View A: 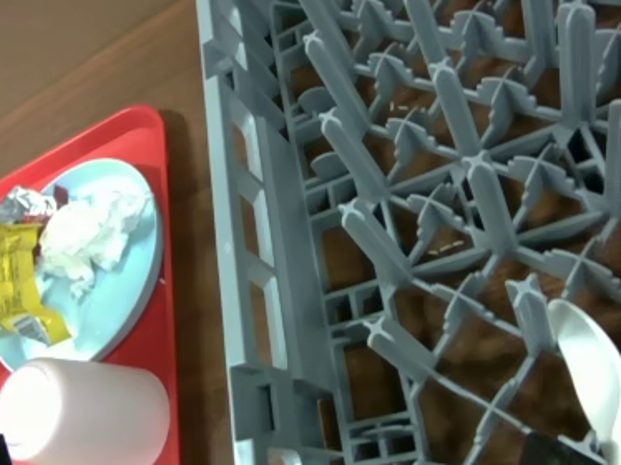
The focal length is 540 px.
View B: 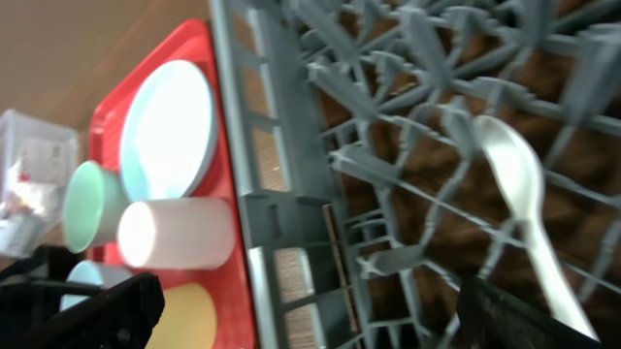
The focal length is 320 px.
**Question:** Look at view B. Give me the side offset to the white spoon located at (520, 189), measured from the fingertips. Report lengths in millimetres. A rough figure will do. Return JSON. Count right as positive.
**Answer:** {"right_mm": 105}

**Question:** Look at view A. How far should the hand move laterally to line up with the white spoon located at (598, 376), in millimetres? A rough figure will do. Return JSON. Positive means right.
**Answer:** {"right_mm": 128}

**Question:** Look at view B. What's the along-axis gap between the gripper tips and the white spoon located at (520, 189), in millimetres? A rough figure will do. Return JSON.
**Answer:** {"answer_mm": 66}

